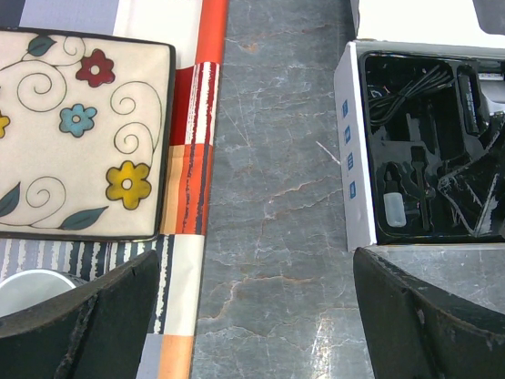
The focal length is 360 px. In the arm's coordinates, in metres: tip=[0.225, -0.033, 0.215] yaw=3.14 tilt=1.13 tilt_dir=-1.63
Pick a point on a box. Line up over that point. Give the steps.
Box: pixel (391, 28)
Where the gripper would land: (232, 284)
Offset right in the image ≈ 0.156 m
Offset up in the image ≈ 0.254 m
Image right, in the arm's axes = (cos(yaw), sin(yaw)) = (cos(3.14), sin(3.14)) = (-1.000, 0.002)
Image up, in the arm's axes = (-sin(yaw), cos(yaw)) = (-0.002, -1.000)
Move = offset right × image right + offset up × image up = 0.156 × (-1.000, 0.002) + 0.254 × (-0.002, -1.000) = (-0.157, -0.254) m
Goal = tip + move = (0.225, -0.033) + (-0.157, -0.254) = (0.068, -0.287) m
Distance to move = √((-0.157)² + (-0.254)²) = 0.299 m
Lined up before the move (within 0.02 m)? 0.299 ≥ 0.02, so no
